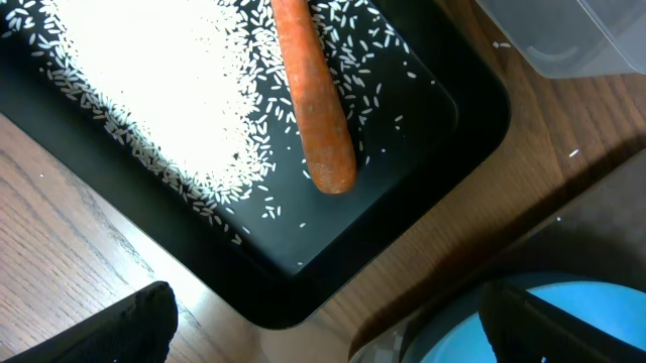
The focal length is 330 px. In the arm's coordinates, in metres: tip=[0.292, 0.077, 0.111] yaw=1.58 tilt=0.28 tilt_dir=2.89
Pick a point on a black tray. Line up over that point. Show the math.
Black tray: at (275, 293)
Where the gripper would land: (310, 199)
Gap right in the picture ≈ -0.024 m
Gap up in the picture ≈ -0.063 m
Picture right, in the arm's axes = (cos(yaw), sin(yaw)) = (cos(1.58), sin(1.58)) = (-0.009, 1.000)
Picture up, in the arm's axes = (-sin(yaw), cos(yaw)) = (-1.000, -0.009)
Move = gap right × picture right + gap up × picture up = -0.024 × (-0.009, 1.000) + (-0.063) × (-1.000, -0.009) = (0.063, -0.023) m
Target = tip + move = (0.292, 0.077) + (0.063, -0.023) = (0.355, 0.054) m
Length of the move = √(0.063² + (-0.023)²) = 0.067 m
Lined up already (within 0.02 m)? 0.067 ≥ 0.02, so no
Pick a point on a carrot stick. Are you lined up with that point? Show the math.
Carrot stick: at (321, 122)
Where the gripper would land: (310, 199)
Gap right in the picture ≈ 0.004 m
Gap up in the picture ≈ 0.049 m
Picture right, in the arm's axes = (cos(yaw), sin(yaw)) = (cos(1.58), sin(1.58)) = (-0.009, 1.000)
Picture up, in the arm's axes = (-sin(yaw), cos(yaw)) = (-1.000, -0.009)
Move = gap right × picture right + gap up × picture up = 0.004 × (-0.009, 1.000) + 0.049 × (-1.000, -0.009) = (-0.049, 0.004) m
Target = tip + move = (0.292, 0.077) + (-0.049, 0.004) = (0.243, 0.081) m
Length of the move = √((-0.049)² + 0.004²) = 0.049 m
Lined up (within 0.02 m)? 0.049 ≥ 0.02, so no
